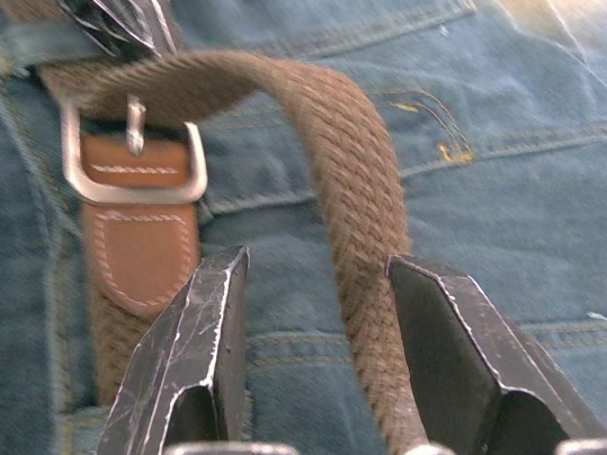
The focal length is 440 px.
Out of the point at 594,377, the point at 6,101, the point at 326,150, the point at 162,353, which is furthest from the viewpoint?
the point at 594,377

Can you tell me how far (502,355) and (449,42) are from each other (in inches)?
8.26

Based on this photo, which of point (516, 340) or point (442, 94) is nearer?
point (516, 340)

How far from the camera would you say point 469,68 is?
230mm

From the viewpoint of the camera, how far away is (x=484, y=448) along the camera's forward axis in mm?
67

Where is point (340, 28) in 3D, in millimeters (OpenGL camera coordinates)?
(18, 99, -216)

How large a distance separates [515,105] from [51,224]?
0.732 ft

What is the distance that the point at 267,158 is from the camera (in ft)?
0.569

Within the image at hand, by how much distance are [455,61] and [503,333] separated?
0.646 ft

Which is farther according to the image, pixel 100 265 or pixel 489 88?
pixel 489 88

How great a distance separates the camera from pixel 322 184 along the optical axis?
101 millimetres

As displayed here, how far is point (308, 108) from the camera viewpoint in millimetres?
101

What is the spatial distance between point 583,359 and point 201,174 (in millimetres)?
191

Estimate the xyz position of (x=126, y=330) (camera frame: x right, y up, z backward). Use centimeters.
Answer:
(-4.8, -2.8, -11.8)

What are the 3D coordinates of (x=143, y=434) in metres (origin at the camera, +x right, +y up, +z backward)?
(-0.020, -0.026, -0.055)

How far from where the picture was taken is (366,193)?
0.340 ft

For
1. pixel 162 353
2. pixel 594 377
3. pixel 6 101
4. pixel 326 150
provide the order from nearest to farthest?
pixel 162 353 → pixel 326 150 → pixel 6 101 → pixel 594 377

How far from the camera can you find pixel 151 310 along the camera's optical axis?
119 mm

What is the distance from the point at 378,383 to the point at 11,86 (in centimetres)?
14.6

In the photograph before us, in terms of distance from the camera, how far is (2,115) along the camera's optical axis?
139mm

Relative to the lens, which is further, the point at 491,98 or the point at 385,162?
the point at 491,98

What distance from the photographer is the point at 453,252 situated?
0.649 feet

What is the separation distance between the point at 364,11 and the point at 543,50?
11.0 centimetres
